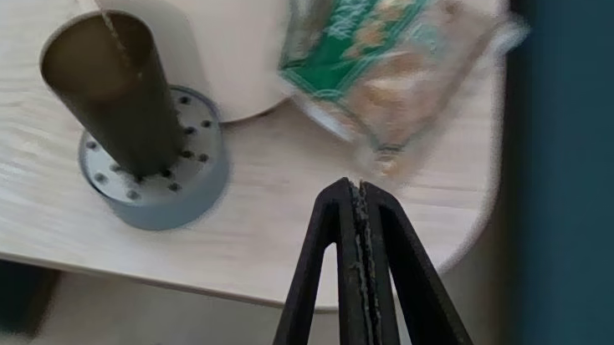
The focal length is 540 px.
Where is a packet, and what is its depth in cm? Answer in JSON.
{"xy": [386, 38], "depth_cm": 45.0}
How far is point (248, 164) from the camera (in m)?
0.49
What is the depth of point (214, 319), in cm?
114.5
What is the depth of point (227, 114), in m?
0.48
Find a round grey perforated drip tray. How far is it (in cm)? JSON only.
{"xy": [159, 201], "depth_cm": 42.8}
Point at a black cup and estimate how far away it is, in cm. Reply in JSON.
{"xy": [104, 76], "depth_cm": 35.5}
